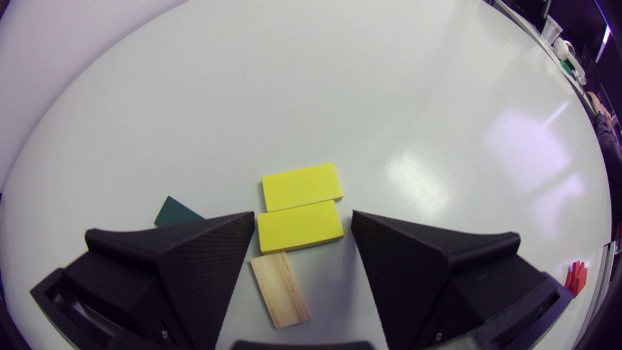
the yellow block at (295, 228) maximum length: 4.2 cm
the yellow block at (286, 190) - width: 2.0 cm
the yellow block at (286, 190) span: 4.1 cm
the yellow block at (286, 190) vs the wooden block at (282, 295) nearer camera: The wooden block
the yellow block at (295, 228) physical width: 2.1 cm
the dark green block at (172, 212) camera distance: 11.3 cm
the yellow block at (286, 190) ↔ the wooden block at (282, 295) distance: 5.6 cm
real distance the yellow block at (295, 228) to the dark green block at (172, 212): 7.4 cm
